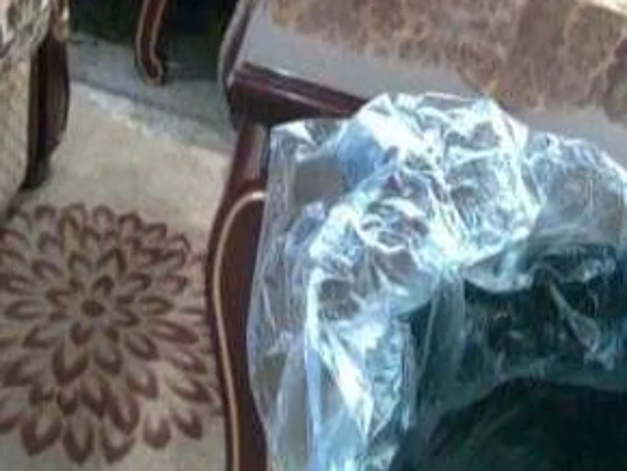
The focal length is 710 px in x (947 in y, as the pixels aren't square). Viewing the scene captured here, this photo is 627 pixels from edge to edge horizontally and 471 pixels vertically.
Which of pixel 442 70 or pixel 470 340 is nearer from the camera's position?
pixel 470 340

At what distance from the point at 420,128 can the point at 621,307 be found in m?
0.08

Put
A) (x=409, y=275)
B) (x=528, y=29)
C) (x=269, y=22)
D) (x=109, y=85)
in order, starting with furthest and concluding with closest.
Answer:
(x=109, y=85) > (x=528, y=29) > (x=269, y=22) > (x=409, y=275)

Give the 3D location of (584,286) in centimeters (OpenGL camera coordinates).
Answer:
(9.0, -1.3, -23.8)

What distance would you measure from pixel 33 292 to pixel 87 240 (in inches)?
6.84

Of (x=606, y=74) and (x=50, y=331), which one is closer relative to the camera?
(x=606, y=74)

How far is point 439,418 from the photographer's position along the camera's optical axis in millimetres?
228

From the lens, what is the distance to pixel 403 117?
0.23 m

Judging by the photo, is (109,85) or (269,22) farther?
(109,85)

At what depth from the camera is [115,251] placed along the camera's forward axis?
1.32 metres

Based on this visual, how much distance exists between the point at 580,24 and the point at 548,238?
109.0 cm

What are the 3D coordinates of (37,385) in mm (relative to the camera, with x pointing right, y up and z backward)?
(-414, -168, -1020)

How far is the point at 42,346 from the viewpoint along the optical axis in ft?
3.55

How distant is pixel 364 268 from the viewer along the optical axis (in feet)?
0.64

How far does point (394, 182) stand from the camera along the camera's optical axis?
8.32 inches

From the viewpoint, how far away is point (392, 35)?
2.760 ft

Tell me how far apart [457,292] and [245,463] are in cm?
63.8

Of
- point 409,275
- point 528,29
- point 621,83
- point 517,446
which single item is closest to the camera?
point 409,275

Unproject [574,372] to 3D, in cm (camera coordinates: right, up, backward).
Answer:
(8.9, -3.6, -24.3)

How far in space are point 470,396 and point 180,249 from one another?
1199 mm

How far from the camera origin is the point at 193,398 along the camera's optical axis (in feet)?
3.60

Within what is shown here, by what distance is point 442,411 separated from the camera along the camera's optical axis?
0.23 metres

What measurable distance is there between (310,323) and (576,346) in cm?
10.9
